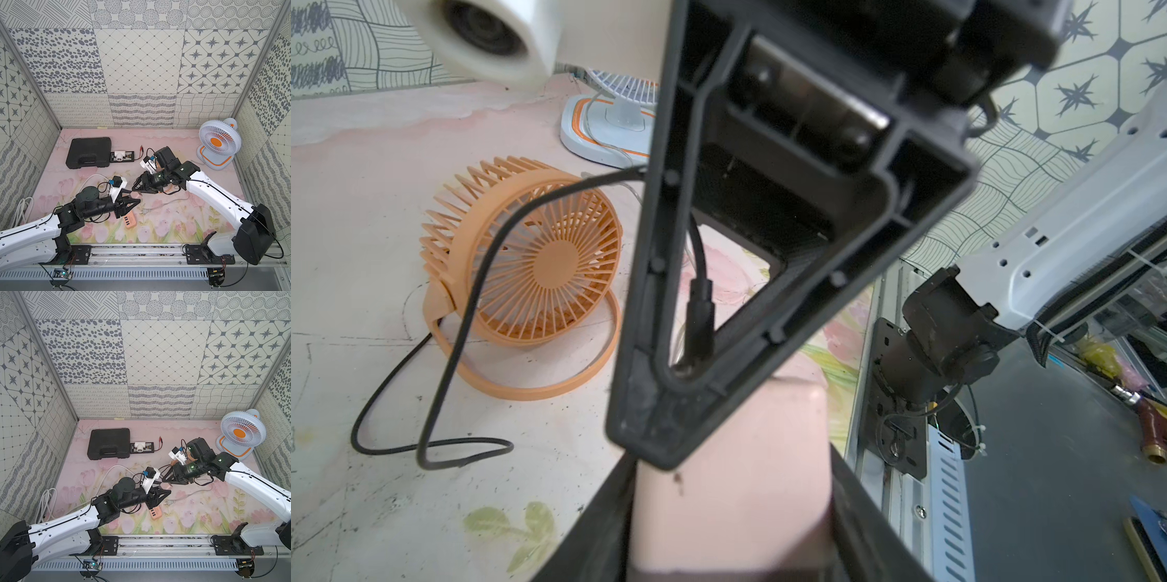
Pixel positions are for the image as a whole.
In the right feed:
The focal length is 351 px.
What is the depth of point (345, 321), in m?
0.267
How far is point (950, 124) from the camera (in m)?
0.067
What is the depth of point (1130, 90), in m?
0.453
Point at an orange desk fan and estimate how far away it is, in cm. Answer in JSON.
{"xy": [537, 264], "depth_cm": 25.3}
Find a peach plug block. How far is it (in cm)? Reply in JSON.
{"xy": [737, 446], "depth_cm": 7.1}
